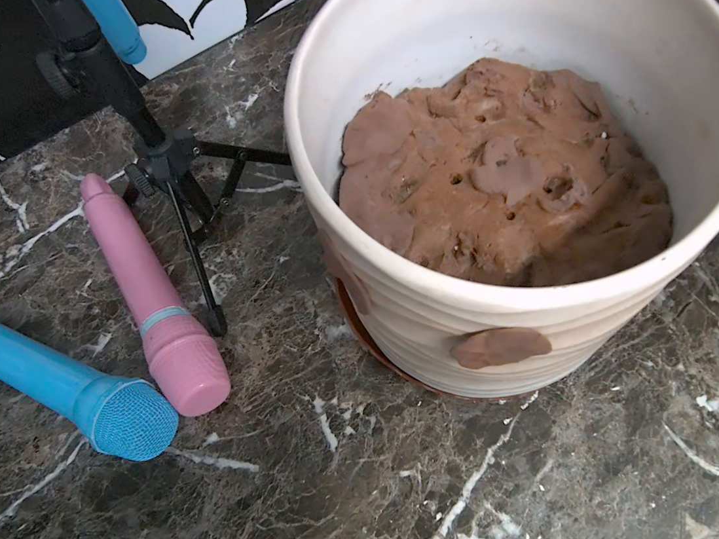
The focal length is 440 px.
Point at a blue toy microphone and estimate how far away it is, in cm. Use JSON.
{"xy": [122, 414], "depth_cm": 28.3}
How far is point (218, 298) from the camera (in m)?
0.36
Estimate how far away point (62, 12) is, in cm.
21.2
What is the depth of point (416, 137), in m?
0.26
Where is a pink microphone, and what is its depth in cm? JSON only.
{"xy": [179, 346], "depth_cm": 29.6}
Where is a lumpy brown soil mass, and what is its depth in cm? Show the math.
Position in the image: (497, 177)
Edges: (343, 159), (664, 186)
Size in pixels = √((664 − 343)² + (186 − 159)²) = 322 px
Actual size ≈ 17.7 cm
Distance = focal length × actual size ÷ size in pixels = 440 × 17.7 ÷ 322 = 24.2 cm
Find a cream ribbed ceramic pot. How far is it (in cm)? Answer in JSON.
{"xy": [611, 16], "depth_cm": 23.3}
